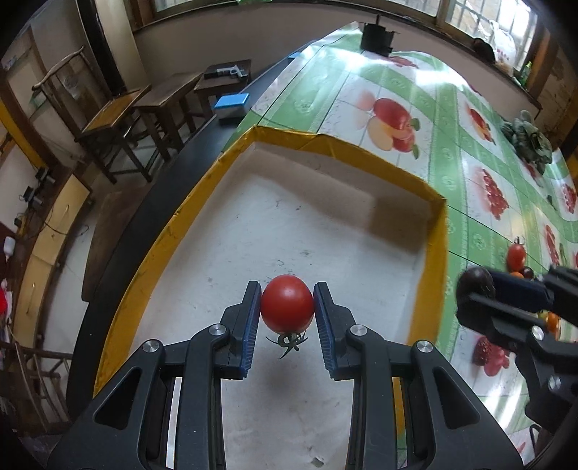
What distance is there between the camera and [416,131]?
0.23 meters

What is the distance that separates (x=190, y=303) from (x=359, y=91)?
30.1 cm

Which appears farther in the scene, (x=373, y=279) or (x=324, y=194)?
(x=324, y=194)

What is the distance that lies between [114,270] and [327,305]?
0.656 feet

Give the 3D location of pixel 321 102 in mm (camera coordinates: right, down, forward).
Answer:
(41, -158, 226)

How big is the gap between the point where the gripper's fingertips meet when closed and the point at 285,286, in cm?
1.9

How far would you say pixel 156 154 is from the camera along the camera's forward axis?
1223mm

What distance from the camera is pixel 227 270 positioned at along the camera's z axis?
0.545 feet

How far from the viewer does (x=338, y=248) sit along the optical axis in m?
0.18

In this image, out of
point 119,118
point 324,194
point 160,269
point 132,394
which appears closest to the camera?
point 132,394

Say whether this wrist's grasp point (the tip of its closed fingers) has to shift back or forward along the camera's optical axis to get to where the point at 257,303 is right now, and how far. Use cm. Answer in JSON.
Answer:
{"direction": "back", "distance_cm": 2.4}

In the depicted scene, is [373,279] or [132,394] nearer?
[132,394]

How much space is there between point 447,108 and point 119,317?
496mm

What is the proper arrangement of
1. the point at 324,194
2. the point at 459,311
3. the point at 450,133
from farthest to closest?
the point at 450,133 > the point at 324,194 > the point at 459,311

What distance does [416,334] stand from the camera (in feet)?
0.41

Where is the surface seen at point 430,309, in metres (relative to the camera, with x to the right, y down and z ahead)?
(0.100, 0.051, 0.125)

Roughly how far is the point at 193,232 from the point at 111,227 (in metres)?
1.32

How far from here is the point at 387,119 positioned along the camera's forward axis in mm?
227

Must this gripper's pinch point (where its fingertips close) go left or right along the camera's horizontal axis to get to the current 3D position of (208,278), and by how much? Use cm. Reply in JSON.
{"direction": "left", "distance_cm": 6.0}

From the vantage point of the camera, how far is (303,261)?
0.17 m

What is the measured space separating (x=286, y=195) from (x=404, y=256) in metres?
0.12

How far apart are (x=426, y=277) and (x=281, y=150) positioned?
16.9cm

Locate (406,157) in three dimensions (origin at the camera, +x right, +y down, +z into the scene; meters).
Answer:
(0.141, -0.093, 0.224)

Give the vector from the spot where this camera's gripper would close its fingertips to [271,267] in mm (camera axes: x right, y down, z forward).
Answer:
(-11, -11, 39)

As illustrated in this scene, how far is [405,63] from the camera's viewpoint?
25.8 cm

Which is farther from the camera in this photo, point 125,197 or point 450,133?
point 125,197

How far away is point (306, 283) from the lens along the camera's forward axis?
0.17 meters
